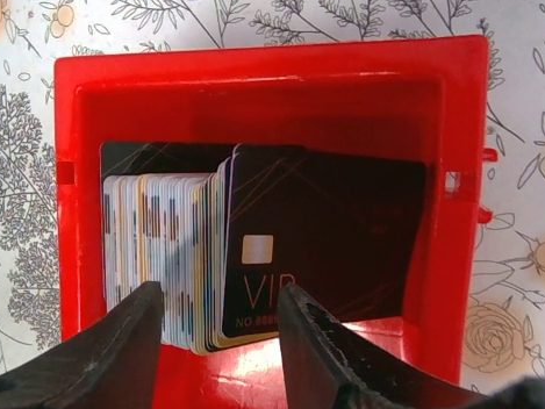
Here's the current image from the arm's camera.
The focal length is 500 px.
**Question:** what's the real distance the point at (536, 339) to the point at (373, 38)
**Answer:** 12.8 centimetres

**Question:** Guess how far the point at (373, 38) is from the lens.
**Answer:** 20.0 centimetres

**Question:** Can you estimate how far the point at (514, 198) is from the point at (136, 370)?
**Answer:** 15.1 centimetres

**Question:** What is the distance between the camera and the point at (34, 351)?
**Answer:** 25.5 centimetres

